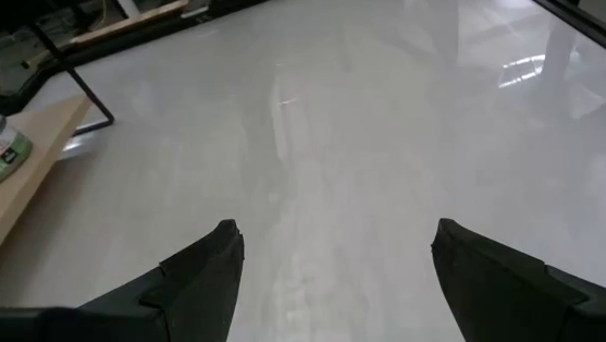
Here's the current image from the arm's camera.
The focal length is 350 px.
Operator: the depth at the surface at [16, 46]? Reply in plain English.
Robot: The depth at the surface at [16, 46] is 383.0 cm.
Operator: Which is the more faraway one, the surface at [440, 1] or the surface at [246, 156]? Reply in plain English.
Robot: Comparing the surface at [440, 1] with the surface at [246, 156], the object at greater depth is the surface at [440, 1].
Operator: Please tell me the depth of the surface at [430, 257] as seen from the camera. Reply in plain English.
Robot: Seen from the camera, the surface at [430, 257] lies at a depth of 21.9 cm.
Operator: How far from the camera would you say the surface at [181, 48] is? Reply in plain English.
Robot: Relative to the camera, the surface at [181, 48] sits at a depth of 57.5 cm.
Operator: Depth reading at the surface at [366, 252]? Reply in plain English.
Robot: The surface at [366, 252] is at a depth of 23.4 cm.
